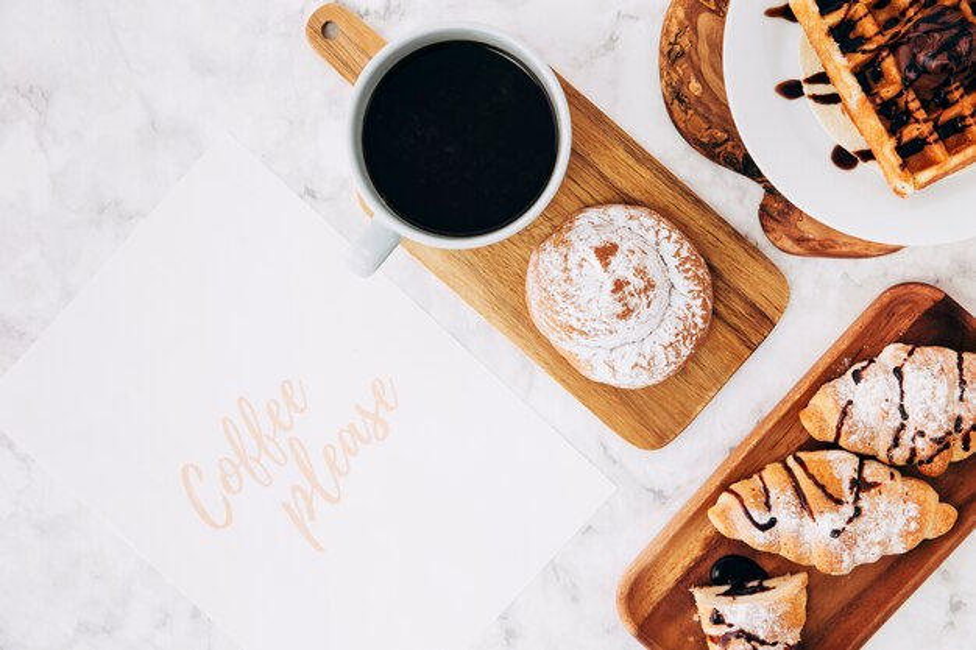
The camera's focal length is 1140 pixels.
What's the range from the camera to the black coffee in cup near (x=459, y=139)? Give it in mm. A rough figure will do.
447 millimeters

From where this photo was taken, how far away is the white ceramic cup near (x=384, y=217)? Give it in mm. A rough figure will do.
430 millimeters

Let me know the depth of the croissant near (x=830, y=512). Give it in mm. A rough figure will do.
484 millimeters

Guess how far the point at (x=113, y=480) is from the lens. Give it in mm. A rough figure will do.
528 millimeters

how far away is the point at (x=601, y=331) from the camera in this shot
Give it in mm. A rough figure will do.
461 millimeters

Distance from camera to the point at (x=231, y=204): does it exceed 300 millimeters?
Yep

What's the distance from my viewpoint to the point at (x=930, y=307)? Give it in mm. A rough figure will do.
490 millimeters

How far is the black coffee in cup near (x=459, y=139) from the white ceramic cup near (x=384, y=217)? Give it in mm. A rough figure will do.
46 millimeters

